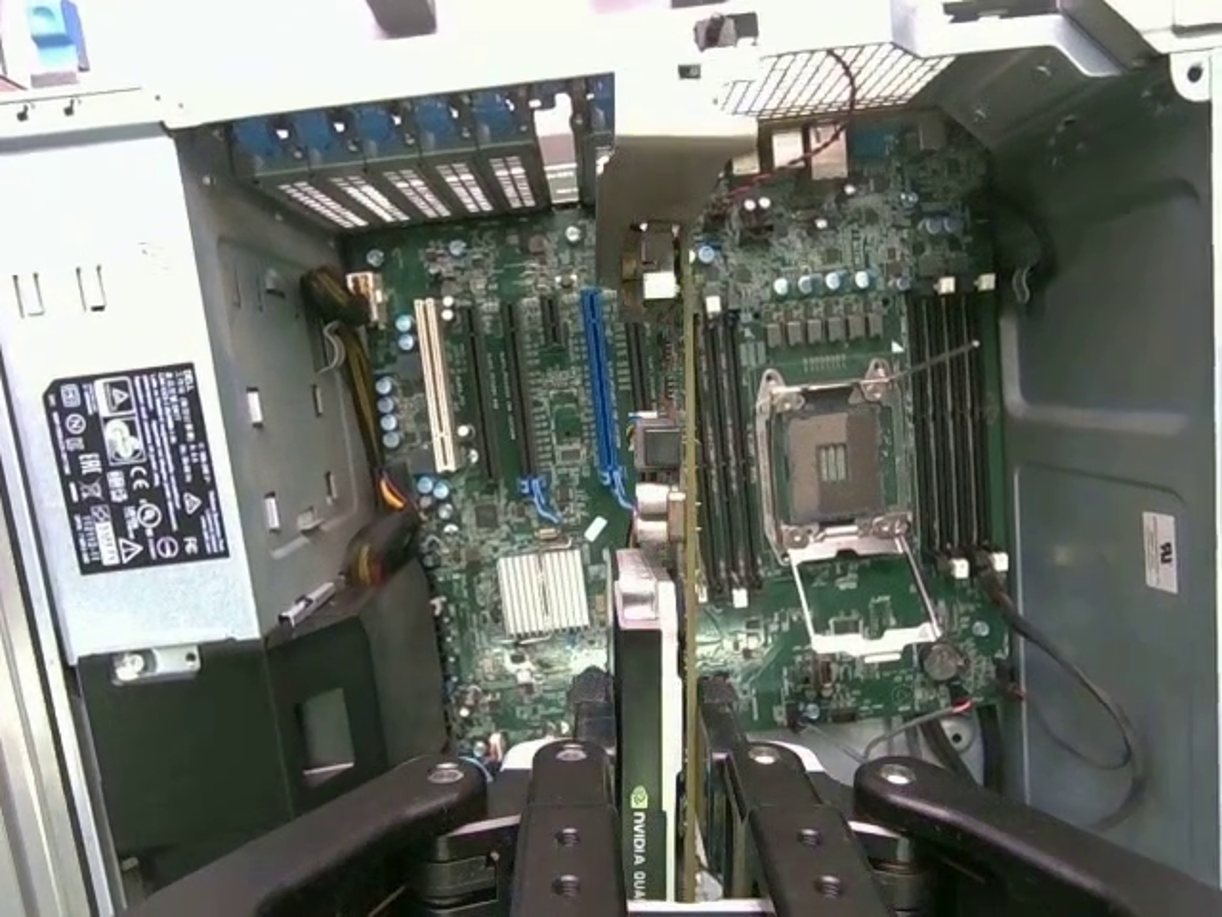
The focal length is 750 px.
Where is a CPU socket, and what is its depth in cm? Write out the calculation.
Location: (829, 495)
Opposite edges: (825, 385), (839, 553)
Apparent size = sqrt((839 - 825)^2 + (553 - 385)^2) = 169 px
Real size ≈ 8.6 cm
Depth = focal length * real size / apparent size = 750 * 8.6 / 169 = 38.2 cm
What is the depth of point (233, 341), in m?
0.26
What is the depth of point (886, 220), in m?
0.38
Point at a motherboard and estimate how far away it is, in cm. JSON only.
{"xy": [846, 342], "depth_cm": 38.5}
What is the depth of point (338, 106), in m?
0.23
